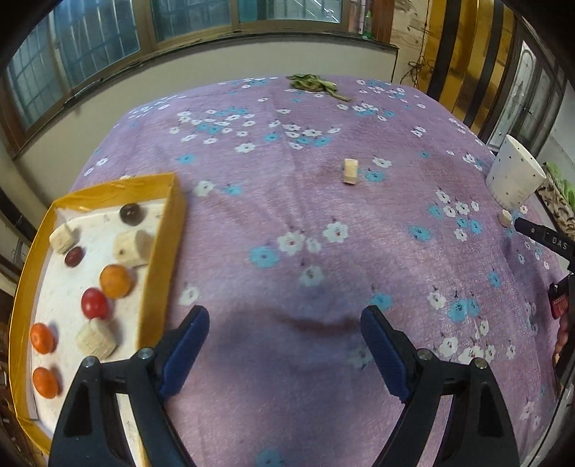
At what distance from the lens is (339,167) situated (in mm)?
244

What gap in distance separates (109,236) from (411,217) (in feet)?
1.108

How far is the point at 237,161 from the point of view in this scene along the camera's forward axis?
10.04 inches

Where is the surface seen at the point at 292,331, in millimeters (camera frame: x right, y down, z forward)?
(6, 62, 154)

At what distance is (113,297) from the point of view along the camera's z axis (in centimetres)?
15.2

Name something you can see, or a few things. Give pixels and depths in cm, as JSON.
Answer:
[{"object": "yellow tray", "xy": [158, 273], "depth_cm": 14.9}]

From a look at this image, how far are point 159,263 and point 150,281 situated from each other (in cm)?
1.9

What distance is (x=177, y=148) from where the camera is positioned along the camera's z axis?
28.2 centimetres

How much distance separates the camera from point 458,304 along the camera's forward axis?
0.155 meters

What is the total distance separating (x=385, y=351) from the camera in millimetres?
77

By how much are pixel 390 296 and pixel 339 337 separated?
2.18 inches

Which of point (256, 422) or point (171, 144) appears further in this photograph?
point (171, 144)

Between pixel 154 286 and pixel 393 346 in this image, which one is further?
pixel 154 286

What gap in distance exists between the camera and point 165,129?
314mm

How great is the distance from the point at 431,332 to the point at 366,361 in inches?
2.55

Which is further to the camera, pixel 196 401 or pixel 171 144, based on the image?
pixel 171 144

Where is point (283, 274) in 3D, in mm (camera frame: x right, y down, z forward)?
(-1, 22, 177)

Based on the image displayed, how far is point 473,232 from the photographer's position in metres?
0.199
